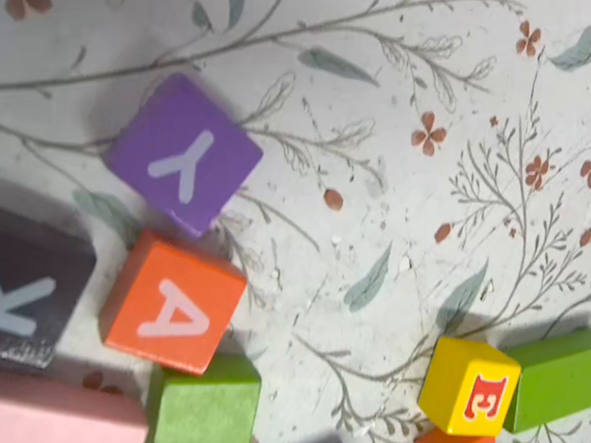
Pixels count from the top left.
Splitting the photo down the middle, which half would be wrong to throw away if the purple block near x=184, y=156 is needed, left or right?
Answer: Left.
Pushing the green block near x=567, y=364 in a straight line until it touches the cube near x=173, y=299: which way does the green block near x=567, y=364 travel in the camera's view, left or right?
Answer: Left.
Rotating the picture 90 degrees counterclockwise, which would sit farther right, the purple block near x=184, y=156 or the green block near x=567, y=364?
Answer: The green block.
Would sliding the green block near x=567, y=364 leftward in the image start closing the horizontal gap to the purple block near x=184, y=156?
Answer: Yes.
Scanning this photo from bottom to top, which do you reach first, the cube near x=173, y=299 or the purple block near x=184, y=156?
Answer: The cube.
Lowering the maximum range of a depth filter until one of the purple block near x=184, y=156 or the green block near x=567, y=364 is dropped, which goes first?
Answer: The green block.
